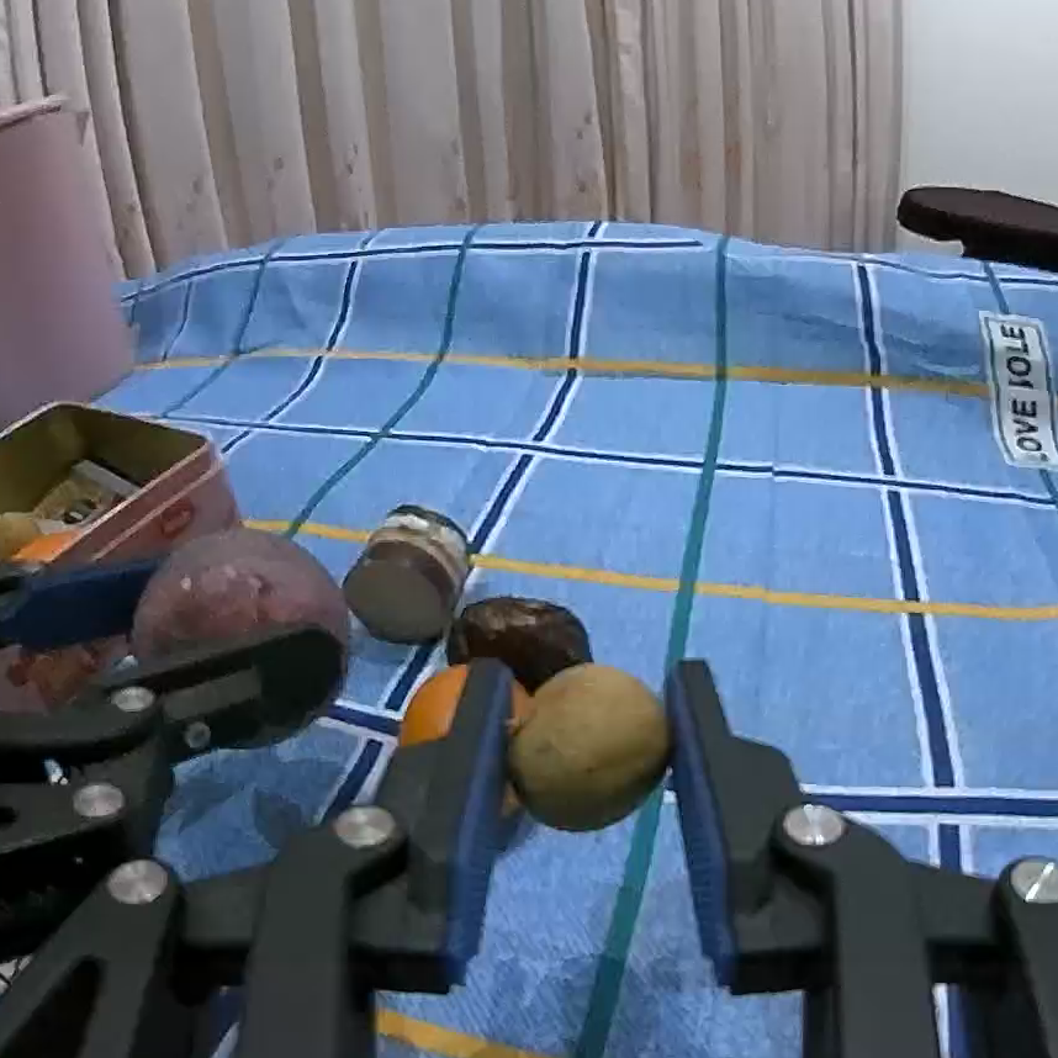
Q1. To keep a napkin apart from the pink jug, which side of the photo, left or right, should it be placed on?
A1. right

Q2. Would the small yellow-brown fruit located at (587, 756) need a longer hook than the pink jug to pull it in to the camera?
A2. no

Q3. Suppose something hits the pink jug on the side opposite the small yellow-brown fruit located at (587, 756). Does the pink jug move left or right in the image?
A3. right

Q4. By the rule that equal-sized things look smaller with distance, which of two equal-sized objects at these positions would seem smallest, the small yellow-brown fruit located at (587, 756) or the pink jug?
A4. the pink jug

